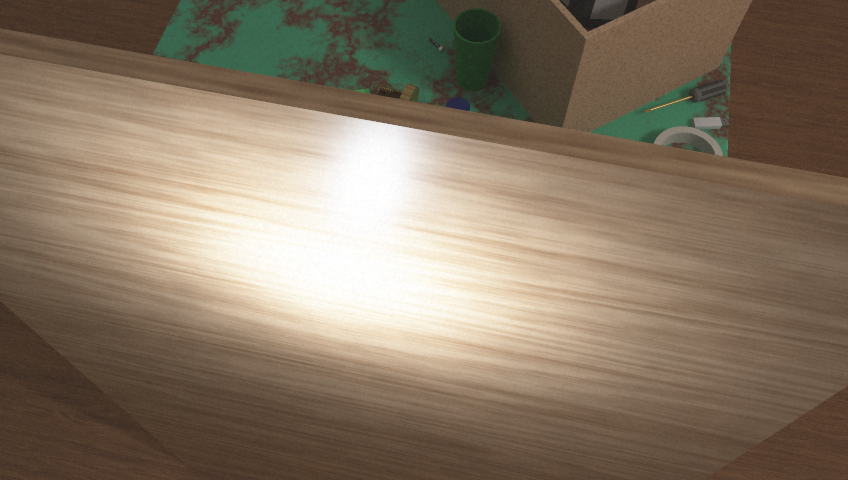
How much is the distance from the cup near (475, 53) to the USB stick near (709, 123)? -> 35.4 centimetres
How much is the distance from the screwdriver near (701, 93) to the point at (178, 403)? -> 92.3 centimetres
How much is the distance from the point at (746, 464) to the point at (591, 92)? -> 109.6 centimetres
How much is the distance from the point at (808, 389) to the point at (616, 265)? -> 24.9 centimetres
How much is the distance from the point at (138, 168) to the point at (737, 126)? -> 194.3 centimetres
